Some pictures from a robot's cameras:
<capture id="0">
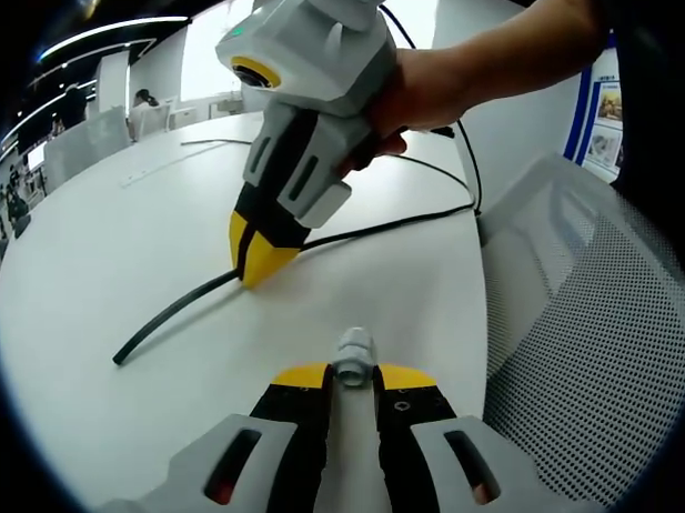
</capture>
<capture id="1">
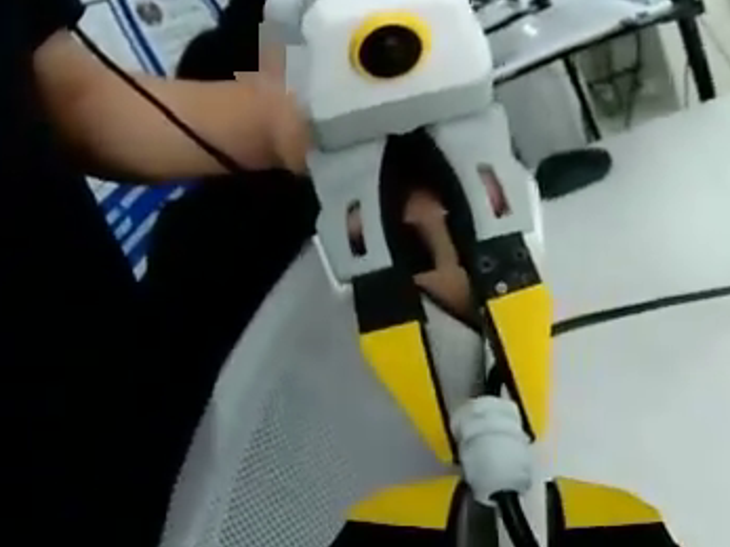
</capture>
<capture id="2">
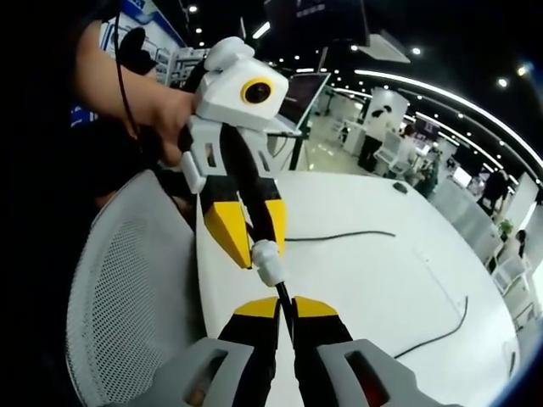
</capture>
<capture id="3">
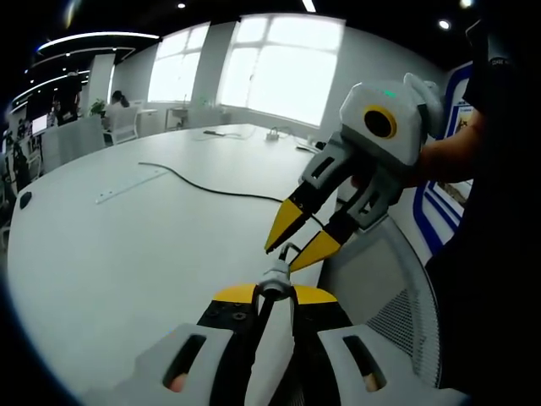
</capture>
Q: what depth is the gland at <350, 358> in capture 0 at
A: That's 11.3 centimetres.
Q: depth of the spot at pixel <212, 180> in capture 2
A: About 11.7 centimetres from the camera.
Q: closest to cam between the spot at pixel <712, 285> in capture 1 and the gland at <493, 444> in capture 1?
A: Looks like the gland at <493, 444> in capture 1.
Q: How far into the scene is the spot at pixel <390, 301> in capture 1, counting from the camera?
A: About 15.2 centimetres.
